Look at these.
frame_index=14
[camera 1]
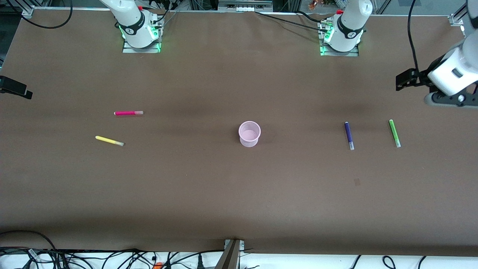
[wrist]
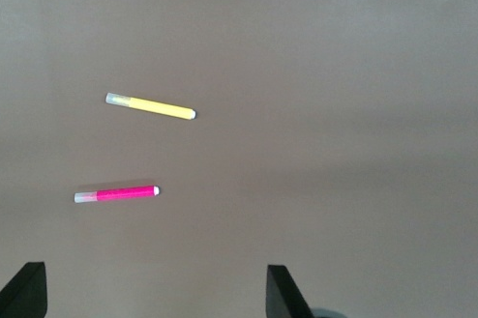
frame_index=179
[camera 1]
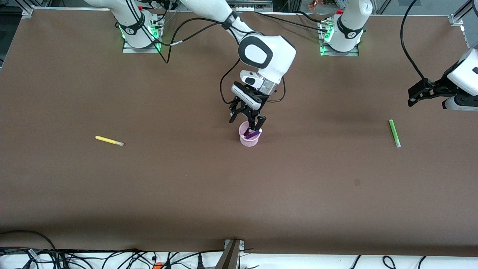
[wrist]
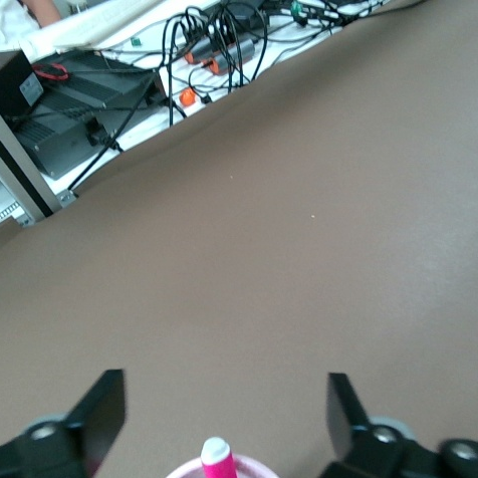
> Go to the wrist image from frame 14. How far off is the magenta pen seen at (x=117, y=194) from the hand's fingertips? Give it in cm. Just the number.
44.2
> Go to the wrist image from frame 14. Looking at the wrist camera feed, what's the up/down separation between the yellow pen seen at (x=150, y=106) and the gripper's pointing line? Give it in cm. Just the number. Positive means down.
-6.0
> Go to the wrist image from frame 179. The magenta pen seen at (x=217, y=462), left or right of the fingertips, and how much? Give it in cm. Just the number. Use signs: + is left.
1.0
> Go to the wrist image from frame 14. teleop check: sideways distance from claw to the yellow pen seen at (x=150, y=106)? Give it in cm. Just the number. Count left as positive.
3.7
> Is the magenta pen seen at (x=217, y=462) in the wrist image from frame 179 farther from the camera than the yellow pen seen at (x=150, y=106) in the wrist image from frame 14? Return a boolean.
False
